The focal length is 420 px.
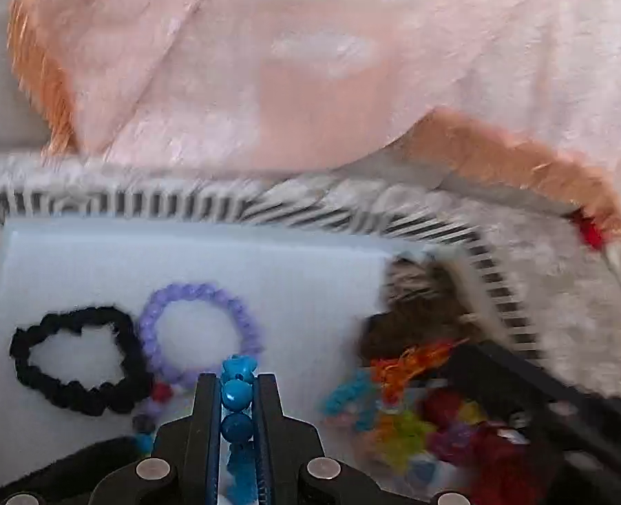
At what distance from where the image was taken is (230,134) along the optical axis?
308 millimetres

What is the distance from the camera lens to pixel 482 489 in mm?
189

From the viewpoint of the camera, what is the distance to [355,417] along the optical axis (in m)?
0.204

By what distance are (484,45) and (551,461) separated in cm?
30.2

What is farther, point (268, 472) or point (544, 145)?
point (544, 145)

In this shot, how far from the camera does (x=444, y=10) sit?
0.877 feet

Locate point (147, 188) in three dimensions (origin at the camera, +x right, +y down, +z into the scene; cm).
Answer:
(-9.0, -3.7, 22.5)

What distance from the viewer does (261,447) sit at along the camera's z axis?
8.7cm

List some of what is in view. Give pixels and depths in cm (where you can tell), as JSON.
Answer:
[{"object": "purple bead bracelet", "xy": [200, 330]}, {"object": "black scrunchie", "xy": [76, 356], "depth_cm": 18.2}, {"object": "striped-rim tray", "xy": [128, 203], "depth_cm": 22.6}, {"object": "black cloth band", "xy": [72, 475]}, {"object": "blue bead bracelet", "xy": [236, 395]}]

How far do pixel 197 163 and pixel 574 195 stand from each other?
0.410m

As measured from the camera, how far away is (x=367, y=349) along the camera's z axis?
0.748 feet

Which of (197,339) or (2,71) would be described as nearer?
(197,339)

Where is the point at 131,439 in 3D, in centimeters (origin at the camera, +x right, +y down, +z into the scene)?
(-7.4, 7.9, 15.6)

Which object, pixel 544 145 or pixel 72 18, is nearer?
pixel 72 18

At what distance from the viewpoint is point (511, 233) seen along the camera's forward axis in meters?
0.412

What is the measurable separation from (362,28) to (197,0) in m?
0.114

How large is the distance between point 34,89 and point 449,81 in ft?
1.000

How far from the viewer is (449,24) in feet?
0.891
